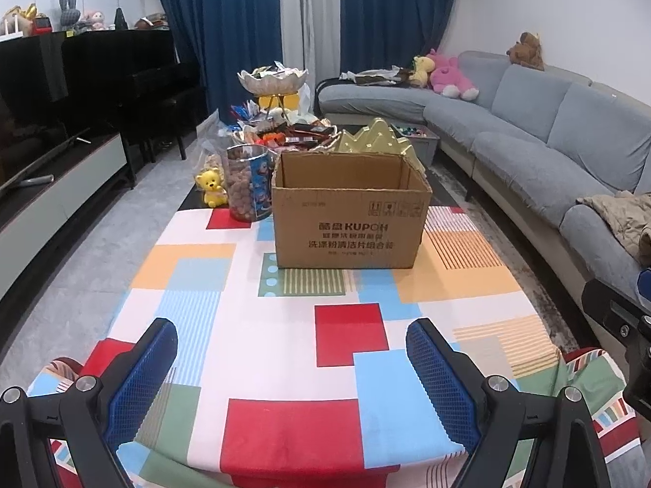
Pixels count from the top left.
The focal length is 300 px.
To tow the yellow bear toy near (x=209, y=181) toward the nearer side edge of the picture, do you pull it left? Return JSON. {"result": "yes"}
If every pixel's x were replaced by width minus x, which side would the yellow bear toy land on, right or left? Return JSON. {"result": "right"}
